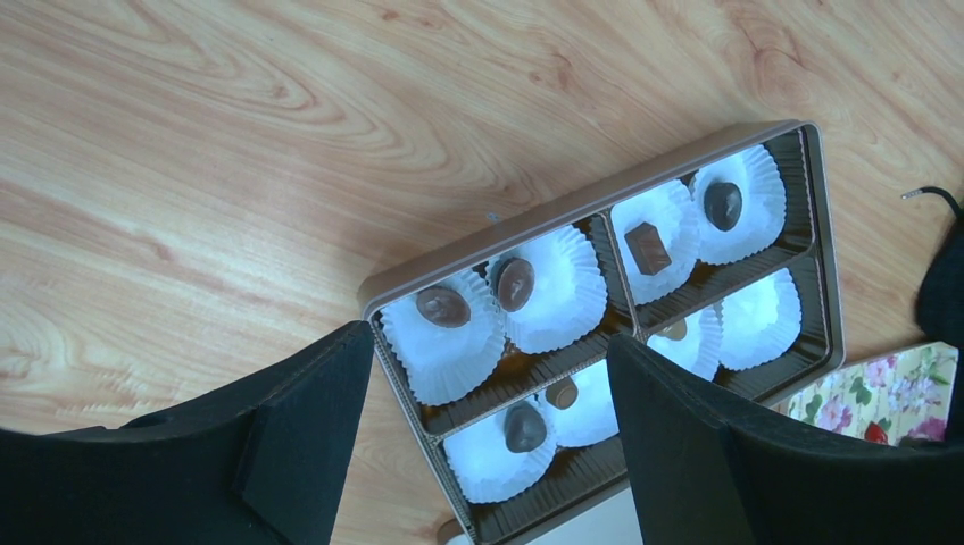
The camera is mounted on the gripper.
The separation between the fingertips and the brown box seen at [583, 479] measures 10.2 in.
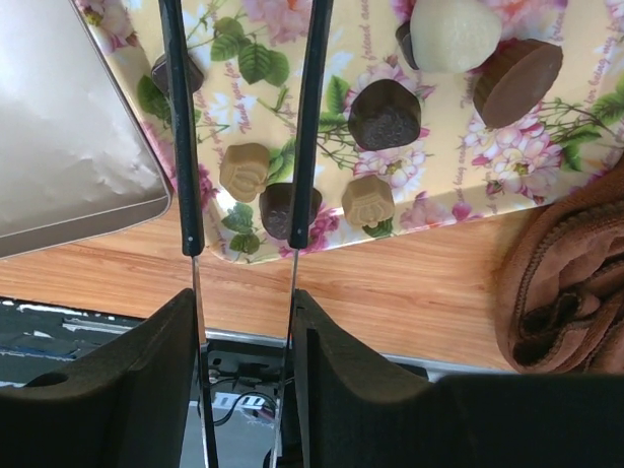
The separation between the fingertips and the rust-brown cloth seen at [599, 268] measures 10.3 in.
